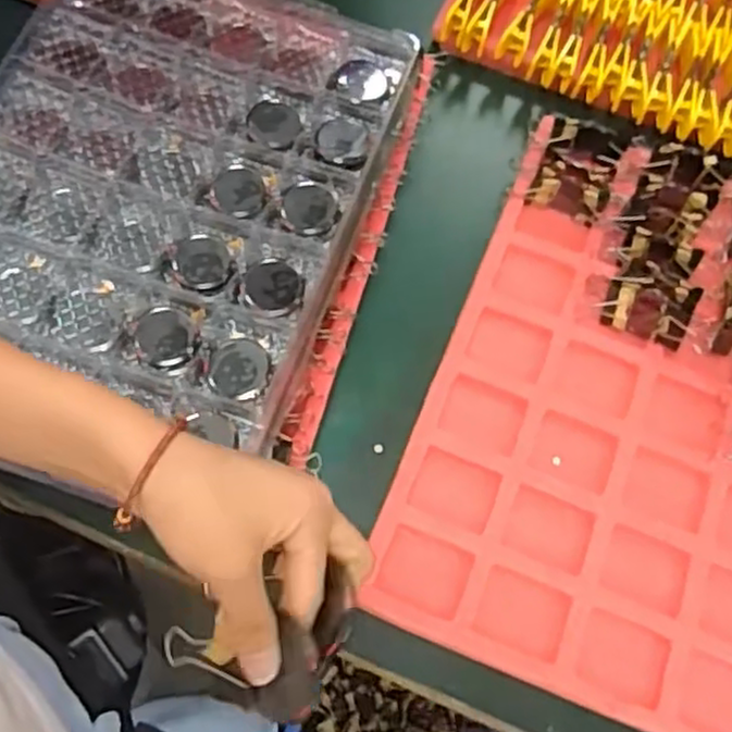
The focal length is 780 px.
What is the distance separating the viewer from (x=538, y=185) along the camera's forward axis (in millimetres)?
718

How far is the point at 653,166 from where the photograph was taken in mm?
738

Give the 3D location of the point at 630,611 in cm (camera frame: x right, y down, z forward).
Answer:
(20.1, 18.8, 59.3)

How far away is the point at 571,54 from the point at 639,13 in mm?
92

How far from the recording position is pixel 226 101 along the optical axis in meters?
0.654

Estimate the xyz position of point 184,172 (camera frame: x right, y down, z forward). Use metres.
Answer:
(-0.145, -0.153, 0.624)

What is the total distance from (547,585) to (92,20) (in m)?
0.590

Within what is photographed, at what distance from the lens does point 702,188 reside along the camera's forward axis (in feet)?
2.376

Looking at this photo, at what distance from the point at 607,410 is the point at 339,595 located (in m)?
0.390

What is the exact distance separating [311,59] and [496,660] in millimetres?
510

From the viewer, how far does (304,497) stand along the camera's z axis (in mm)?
332

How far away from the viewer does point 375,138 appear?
64.1 centimetres

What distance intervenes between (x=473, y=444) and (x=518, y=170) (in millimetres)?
275

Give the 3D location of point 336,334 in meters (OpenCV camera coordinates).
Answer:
(-0.025, -0.025, 0.650)

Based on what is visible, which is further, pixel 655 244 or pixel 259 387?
pixel 655 244

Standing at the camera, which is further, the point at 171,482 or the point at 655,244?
the point at 655,244

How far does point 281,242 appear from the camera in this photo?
0.596m

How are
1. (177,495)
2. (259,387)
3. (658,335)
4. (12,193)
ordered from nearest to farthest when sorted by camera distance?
(177,495) → (259,387) → (12,193) → (658,335)

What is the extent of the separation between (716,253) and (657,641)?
1.124 feet

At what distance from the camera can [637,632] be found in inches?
23.11

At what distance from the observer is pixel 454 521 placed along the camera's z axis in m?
0.613

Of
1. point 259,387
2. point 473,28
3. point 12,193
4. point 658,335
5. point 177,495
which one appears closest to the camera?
point 177,495
